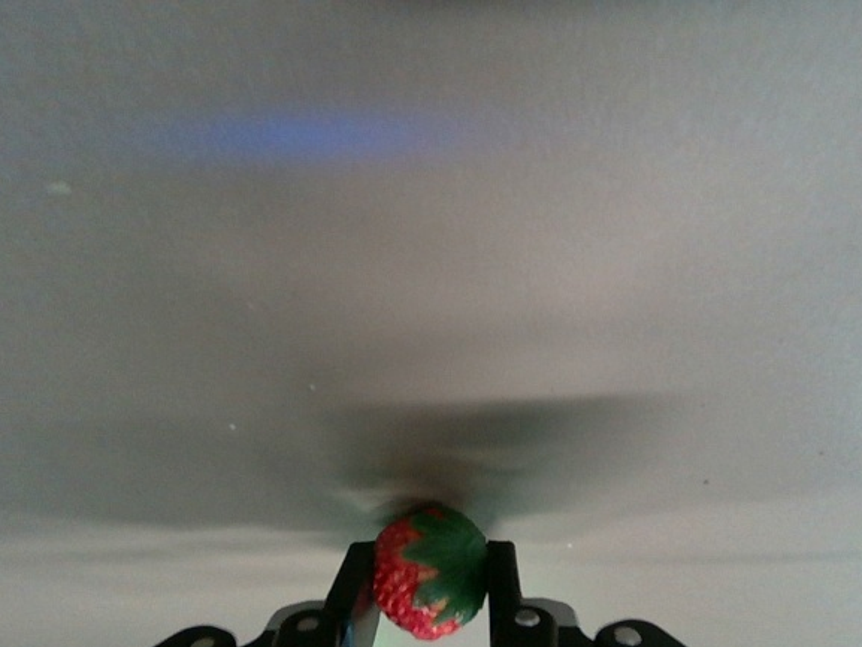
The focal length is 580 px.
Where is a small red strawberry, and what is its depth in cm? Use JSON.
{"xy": [431, 552], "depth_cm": 14.1}
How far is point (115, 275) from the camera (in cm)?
9.7
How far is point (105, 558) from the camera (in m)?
0.17
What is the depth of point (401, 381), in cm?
11.9
